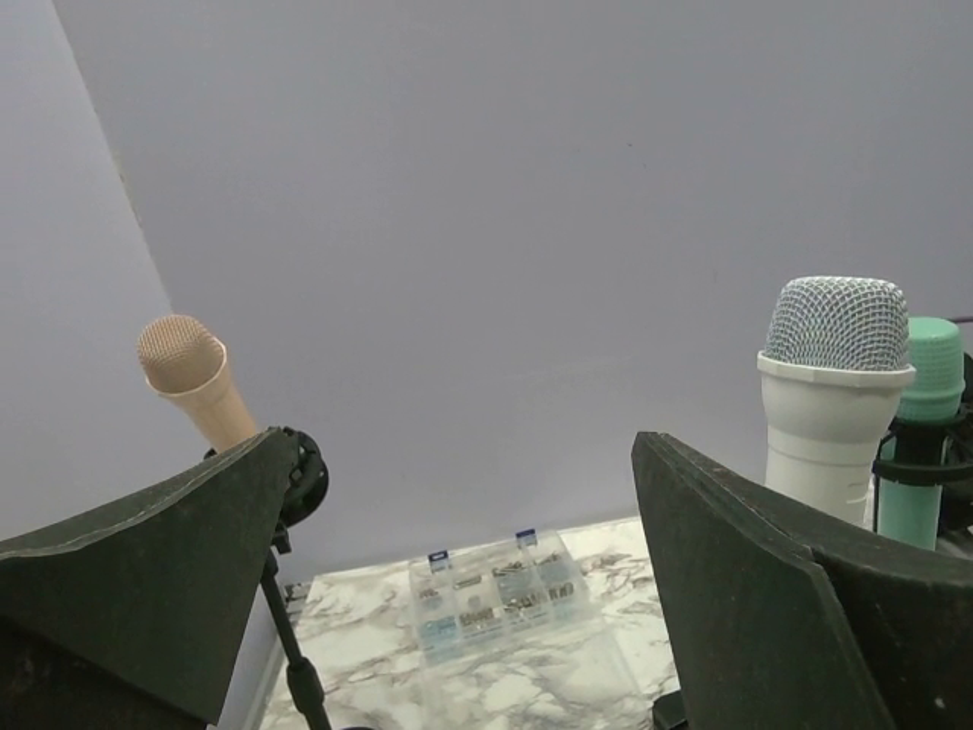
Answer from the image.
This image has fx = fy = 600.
To set a cup down right next to the teal microphone at pixel (931, 402), which side of the image should it go on, left or right?
right

To close the sideways distance to the teal microphone at pixel (931, 402), should the arm shift left or right as seen by the wrist camera?
right

